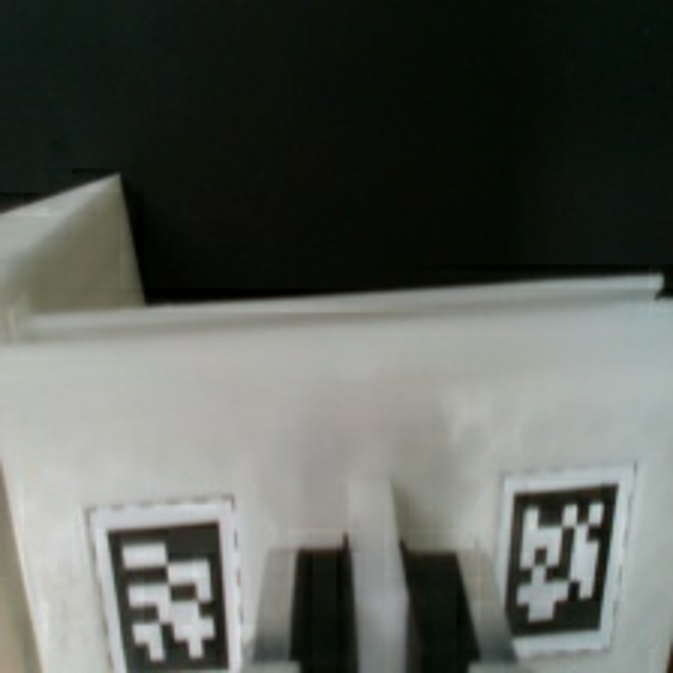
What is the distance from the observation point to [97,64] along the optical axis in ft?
0.41

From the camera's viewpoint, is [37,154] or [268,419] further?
[37,154]

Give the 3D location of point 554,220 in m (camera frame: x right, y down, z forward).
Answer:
(0.061, -0.018, 0.136)

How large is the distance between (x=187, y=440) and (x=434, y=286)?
0.240ft

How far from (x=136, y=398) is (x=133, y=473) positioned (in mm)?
11

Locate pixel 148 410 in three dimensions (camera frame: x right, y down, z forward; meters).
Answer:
(-0.041, 0.010, 0.102)

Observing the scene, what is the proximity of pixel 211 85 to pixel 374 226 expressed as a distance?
0.160ft

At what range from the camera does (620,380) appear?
0.11m

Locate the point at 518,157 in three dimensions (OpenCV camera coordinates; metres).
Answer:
(0.049, -0.027, 0.132)

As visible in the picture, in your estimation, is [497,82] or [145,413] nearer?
[145,413]

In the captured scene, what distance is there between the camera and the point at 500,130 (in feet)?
0.43

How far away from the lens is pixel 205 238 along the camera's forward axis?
13.4cm

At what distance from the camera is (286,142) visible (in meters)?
0.13

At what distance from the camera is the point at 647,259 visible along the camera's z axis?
0.458 ft

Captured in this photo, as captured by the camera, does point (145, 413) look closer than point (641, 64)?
Yes

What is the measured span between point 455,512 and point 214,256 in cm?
7.6

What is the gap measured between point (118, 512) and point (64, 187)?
2.24 inches

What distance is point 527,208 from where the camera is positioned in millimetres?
135

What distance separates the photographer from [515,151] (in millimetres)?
132

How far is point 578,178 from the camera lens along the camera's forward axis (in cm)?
13.4

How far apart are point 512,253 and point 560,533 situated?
1.81 inches
